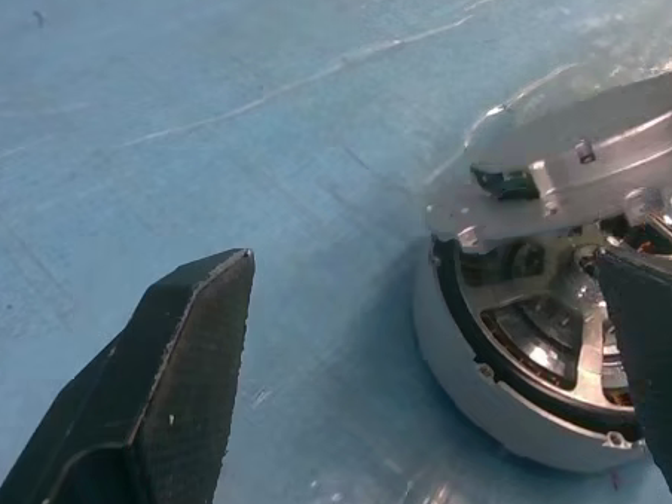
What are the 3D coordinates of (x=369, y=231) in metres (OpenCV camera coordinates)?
(0.012, -0.007, 0.208)

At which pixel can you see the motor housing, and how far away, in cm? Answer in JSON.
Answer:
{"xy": [537, 347], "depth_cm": 15.1}

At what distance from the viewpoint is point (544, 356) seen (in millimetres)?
150

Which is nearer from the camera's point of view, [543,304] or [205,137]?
[543,304]

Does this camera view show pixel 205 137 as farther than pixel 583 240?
Yes

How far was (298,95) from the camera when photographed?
248 mm

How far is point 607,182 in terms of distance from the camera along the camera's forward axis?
0.124 m

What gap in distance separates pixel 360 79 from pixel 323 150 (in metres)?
0.052

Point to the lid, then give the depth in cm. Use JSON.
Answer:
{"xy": [596, 153], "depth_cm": 12.1}

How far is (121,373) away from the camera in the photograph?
0.068 metres

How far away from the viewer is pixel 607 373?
15.0cm

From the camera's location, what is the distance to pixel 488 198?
148 millimetres

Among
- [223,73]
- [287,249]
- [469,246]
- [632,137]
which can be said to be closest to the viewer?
[632,137]

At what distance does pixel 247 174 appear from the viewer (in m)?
0.218

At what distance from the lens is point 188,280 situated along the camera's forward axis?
0.084 m

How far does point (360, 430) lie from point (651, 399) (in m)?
0.095

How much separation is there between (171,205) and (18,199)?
50mm

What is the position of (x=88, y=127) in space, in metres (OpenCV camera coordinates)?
(-0.094, -0.048, 0.223)

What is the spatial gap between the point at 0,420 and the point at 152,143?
10.8 cm
